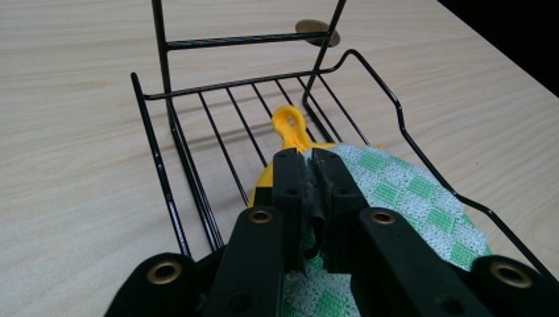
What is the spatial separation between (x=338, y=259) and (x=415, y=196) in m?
0.049

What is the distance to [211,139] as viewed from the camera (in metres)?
0.197

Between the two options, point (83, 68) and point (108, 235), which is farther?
point (83, 68)

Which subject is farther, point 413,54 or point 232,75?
point 413,54

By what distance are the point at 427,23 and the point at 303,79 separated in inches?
9.21

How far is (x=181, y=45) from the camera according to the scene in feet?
0.475

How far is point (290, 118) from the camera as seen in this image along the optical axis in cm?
14.9

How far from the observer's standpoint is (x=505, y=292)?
0.052m

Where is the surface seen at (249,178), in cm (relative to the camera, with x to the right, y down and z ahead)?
(-1.9, 1.3, 18.7)

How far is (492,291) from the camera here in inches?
2.07

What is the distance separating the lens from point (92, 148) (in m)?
0.175

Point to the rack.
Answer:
(164, 192)

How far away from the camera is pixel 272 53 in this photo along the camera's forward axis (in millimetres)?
264

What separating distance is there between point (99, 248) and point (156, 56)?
15.5 centimetres

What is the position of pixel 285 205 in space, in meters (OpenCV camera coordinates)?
(0.002, 0.013, 0.079)

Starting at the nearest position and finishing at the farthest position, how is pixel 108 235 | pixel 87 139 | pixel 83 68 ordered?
1. pixel 108 235
2. pixel 87 139
3. pixel 83 68

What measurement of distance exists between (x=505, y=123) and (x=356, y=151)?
24.8cm

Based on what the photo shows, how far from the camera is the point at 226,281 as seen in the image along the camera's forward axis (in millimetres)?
52
